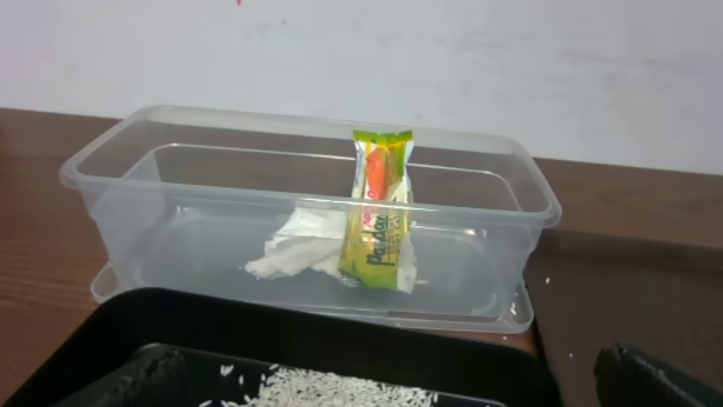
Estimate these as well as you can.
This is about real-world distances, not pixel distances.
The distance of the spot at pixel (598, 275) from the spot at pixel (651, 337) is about 73 mm.
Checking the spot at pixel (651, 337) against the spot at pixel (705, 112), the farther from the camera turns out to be the spot at pixel (705, 112).
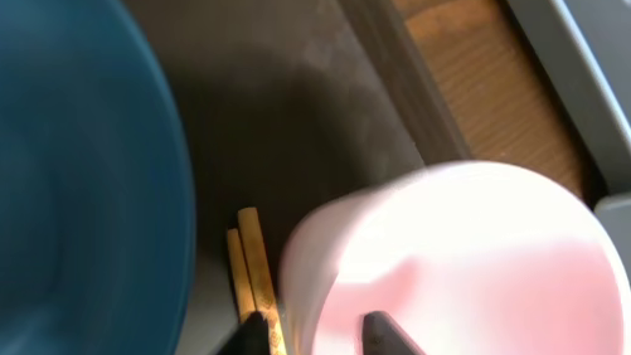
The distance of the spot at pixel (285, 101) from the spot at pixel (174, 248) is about 85 mm.
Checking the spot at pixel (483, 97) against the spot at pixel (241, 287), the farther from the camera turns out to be the spot at pixel (483, 97).
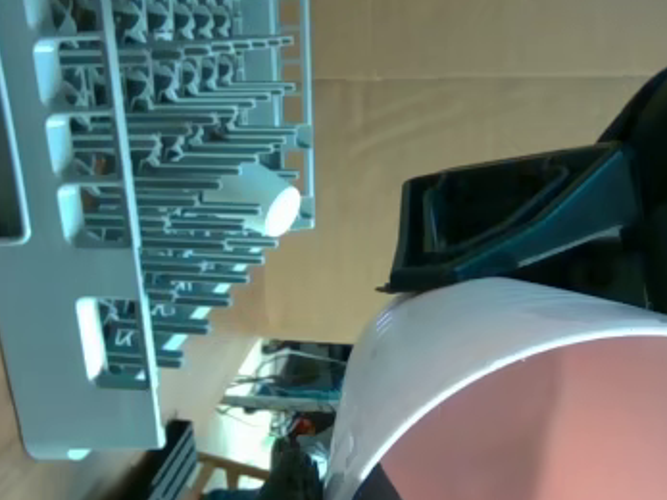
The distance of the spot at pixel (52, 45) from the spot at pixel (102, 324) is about 167 mm.
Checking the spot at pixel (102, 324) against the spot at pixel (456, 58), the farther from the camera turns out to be the spot at pixel (456, 58).
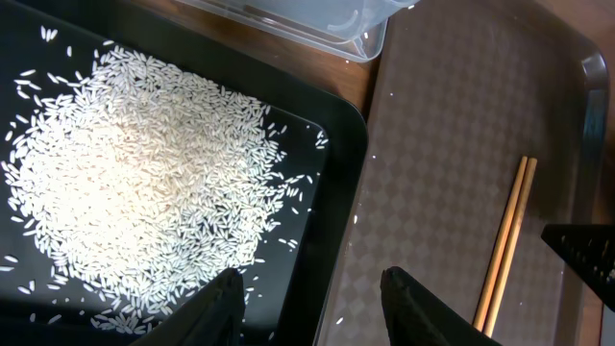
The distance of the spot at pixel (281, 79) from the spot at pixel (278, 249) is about 118 mm.
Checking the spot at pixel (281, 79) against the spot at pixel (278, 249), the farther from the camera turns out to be the spot at pixel (278, 249).
